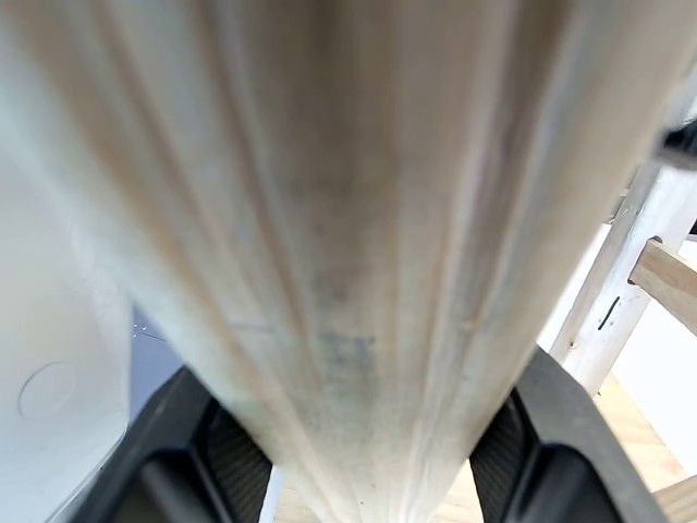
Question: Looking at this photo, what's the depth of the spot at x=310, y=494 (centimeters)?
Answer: 8.0 centimeters from the camera.

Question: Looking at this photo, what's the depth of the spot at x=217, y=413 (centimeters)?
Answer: About 6.0 centimeters.

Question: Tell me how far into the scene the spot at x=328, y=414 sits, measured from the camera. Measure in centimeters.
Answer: Close to 6.3 centimeters.

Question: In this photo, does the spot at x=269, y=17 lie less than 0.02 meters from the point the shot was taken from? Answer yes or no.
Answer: No.

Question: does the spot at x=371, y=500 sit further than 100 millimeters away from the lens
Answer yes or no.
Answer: No.

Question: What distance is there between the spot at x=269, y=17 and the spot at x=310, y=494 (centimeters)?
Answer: About 9.1 centimeters.

